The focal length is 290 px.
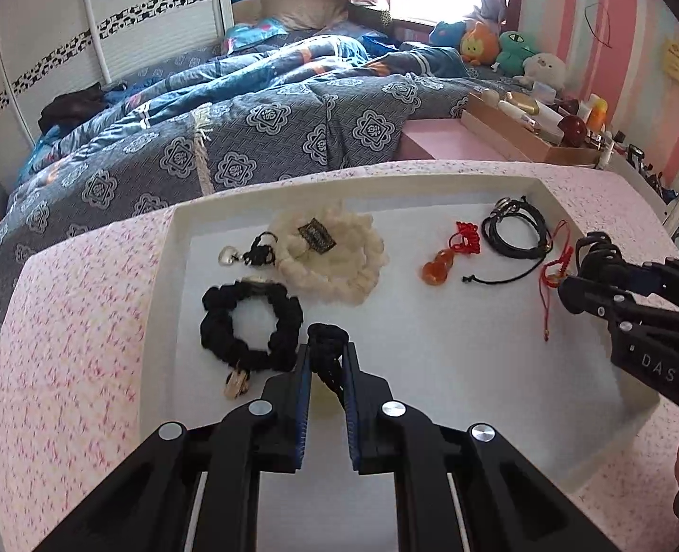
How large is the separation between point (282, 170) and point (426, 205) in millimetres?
385

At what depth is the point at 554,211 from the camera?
21.5cm

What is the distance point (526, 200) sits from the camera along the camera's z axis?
246mm

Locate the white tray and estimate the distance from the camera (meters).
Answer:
[184,273], 0.191 meters

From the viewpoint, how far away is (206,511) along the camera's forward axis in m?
0.038

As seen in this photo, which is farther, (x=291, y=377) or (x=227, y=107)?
(x=227, y=107)

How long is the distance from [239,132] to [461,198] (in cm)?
39.8

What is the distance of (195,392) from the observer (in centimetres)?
14.5

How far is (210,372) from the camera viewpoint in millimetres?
154

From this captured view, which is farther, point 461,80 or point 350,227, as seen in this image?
point 461,80

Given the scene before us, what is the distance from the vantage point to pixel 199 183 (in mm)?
482

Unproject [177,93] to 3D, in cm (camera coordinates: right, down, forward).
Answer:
(-64.5, -74.7, 87.8)

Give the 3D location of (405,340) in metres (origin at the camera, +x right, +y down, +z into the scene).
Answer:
(0.040, 0.038, 0.169)

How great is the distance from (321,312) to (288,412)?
0.344 feet

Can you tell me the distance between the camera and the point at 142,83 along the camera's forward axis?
4.309ft

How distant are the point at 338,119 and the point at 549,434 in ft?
1.814

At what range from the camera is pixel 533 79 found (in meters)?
0.648

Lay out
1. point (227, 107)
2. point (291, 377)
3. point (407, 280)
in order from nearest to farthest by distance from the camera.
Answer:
point (291, 377) → point (407, 280) → point (227, 107)

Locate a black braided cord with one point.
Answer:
[326,339]
